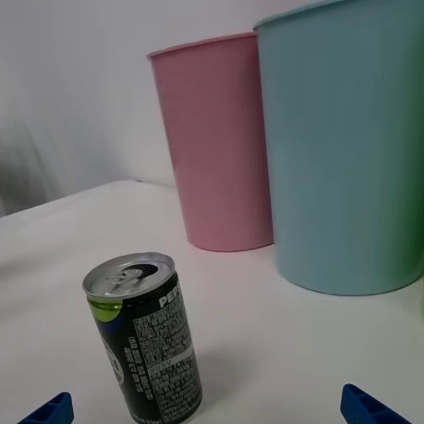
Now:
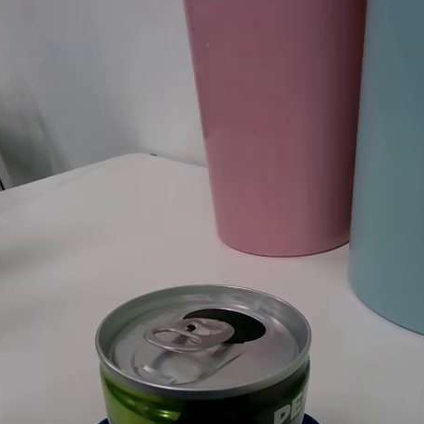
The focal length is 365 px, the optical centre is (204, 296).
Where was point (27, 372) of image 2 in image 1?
[51, 331]
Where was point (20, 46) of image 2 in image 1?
[19, 91]
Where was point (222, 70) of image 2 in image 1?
[180, 124]
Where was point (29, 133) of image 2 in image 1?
[24, 165]
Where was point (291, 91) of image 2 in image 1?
[225, 138]
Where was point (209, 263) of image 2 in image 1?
[179, 259]
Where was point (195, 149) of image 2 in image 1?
[172, 175]
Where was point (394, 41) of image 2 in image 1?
[271, 114]
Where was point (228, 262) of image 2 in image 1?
[193, 257]
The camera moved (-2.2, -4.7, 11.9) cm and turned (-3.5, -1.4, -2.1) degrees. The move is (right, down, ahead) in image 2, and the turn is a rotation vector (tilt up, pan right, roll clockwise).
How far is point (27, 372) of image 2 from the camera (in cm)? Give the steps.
Same point in image 1: (51, 331)
Lens distortion: small
Without the rotation = (51, 331) rotated by (3.5, 1.4, 2.1) degrees = (61, 303)
Shift in y = 303 - 372 = -69 px
Pixels from centre = 303 - 296 = 7 px
Depth = (focal length * move down - pixels from centre * move ahead) / shift = (365 * (-4.7) - 7 * 11.9) / (-69) = (-1715.5 - 83.3) / (-69) = -1798.8 / (-69) = 26.1 cm
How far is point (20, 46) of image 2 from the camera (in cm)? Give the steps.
Same point in image 1: (19, 91)
Lens distortion: too large to triangulate
Estimated depth ~ 109.6 cm
